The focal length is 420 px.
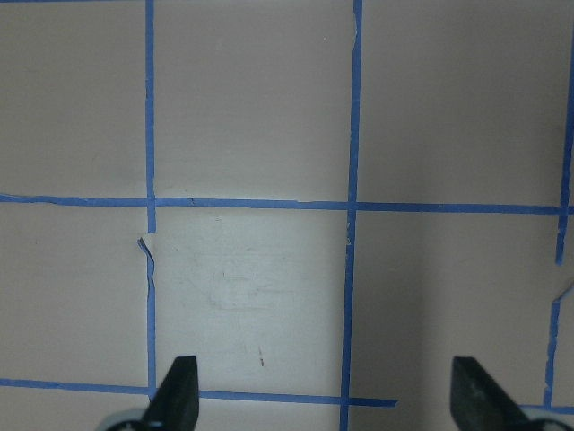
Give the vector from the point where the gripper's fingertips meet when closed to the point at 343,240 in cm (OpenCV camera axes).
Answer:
(5.2, -3.0, 33.6)

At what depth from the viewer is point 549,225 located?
480 millimetres

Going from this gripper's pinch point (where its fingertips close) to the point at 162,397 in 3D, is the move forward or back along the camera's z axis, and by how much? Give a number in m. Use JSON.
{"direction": "back", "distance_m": 0.042}

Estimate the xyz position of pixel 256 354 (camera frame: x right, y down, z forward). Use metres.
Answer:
(-0.040, 0.169, 0.515)

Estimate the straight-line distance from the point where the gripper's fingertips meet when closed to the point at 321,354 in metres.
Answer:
0.367

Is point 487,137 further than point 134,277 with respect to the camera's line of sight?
No

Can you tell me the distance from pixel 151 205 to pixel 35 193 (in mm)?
147

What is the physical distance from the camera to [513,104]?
471mm

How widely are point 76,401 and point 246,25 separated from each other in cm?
51.4

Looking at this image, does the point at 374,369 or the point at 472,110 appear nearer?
the point at 472,110

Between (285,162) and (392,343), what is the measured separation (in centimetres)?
25.2

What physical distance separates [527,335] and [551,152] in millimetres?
215

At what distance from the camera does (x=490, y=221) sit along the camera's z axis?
484mm

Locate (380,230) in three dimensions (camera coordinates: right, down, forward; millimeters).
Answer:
(108, 16, 492)

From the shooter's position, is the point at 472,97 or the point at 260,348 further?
the point at 260,348

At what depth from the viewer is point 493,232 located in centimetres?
48.4

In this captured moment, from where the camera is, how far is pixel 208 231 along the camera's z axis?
1.658 feet

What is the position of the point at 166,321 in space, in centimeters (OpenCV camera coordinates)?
(-15.3, 12.9, 51.8)

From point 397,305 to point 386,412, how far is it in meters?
0.135

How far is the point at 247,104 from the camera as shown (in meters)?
0.489

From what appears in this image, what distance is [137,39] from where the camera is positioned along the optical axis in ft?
1.611

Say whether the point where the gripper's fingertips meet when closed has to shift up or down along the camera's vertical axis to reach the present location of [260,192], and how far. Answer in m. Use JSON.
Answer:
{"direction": "up", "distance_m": 0.087}

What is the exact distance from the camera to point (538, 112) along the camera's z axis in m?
0.470

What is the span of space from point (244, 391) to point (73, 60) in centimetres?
45.3

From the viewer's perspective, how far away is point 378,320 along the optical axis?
1.645ft
